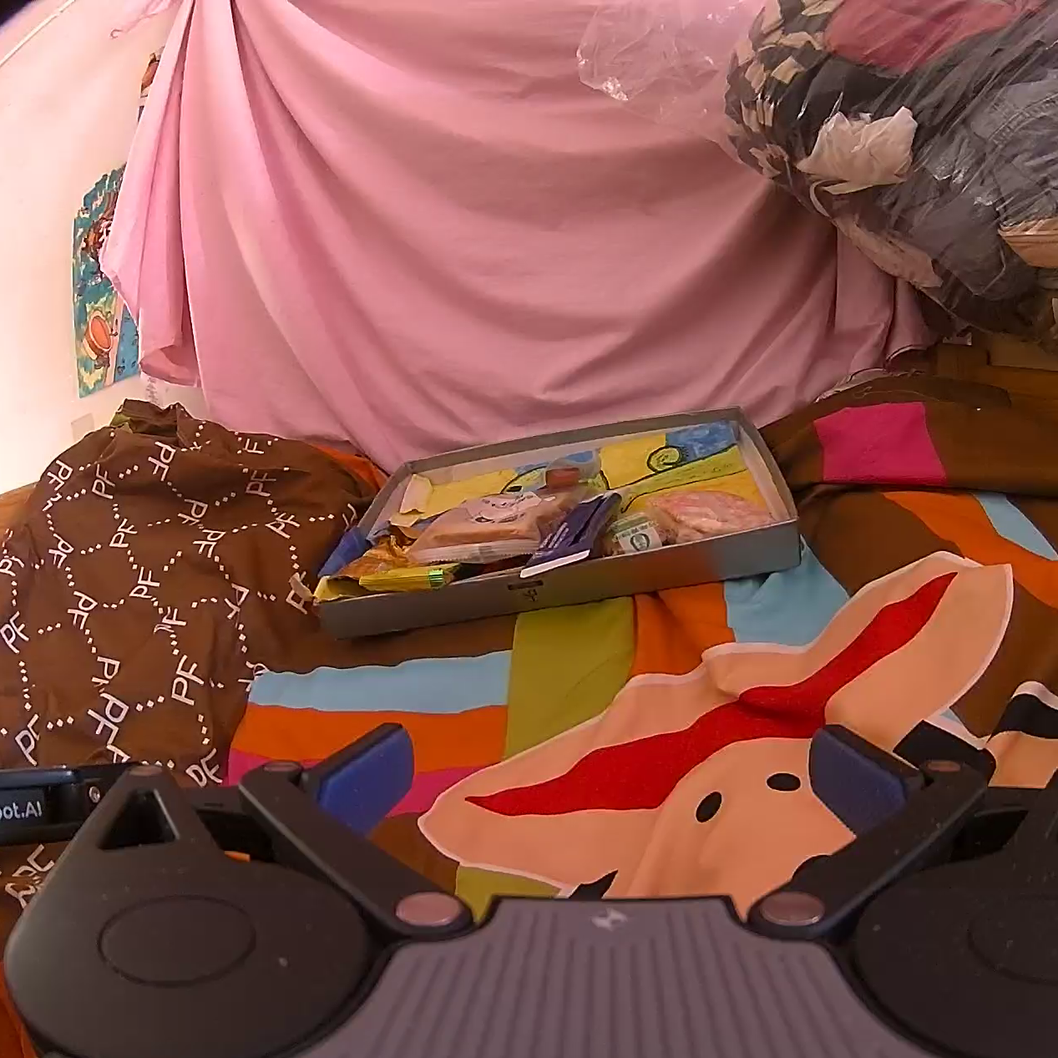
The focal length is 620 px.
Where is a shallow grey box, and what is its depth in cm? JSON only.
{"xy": [770, 548], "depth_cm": 37.7}
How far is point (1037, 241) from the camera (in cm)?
28.6
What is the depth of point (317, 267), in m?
0.575
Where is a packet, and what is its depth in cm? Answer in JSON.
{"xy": [501, 525], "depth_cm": 41.0}
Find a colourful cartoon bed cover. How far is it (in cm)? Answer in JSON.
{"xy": [979, 600], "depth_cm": 24.7}
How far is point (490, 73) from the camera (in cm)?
52.9
